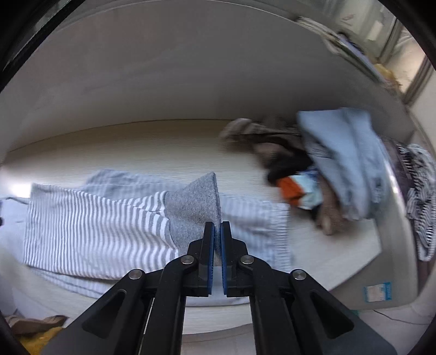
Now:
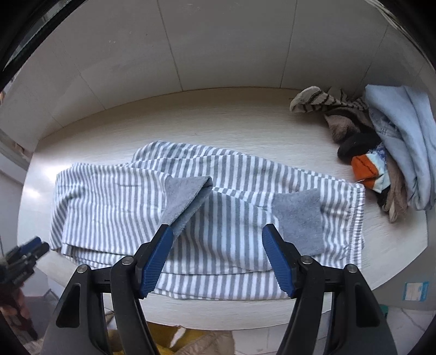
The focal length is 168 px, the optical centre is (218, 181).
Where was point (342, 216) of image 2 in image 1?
[264, 232]
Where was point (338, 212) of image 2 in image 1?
[260, 229]
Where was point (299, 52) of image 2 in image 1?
[235, 87]
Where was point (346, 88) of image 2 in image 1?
[284, 116]
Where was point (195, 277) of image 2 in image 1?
hidden
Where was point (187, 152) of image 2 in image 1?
[129, 178]
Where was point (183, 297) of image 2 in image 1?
hidden
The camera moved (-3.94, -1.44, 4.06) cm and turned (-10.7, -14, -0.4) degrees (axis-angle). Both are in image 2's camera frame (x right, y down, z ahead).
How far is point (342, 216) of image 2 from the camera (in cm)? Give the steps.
In image 1: (264, 232)
Lens distortion: too large to triangulate
Depth by eye ≈ 17.7 cm
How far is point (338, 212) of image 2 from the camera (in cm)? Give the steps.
In image 1: (260, 229)
Lens distortion: too large to triangulate
Depth by eye ≈ 17.8 cm
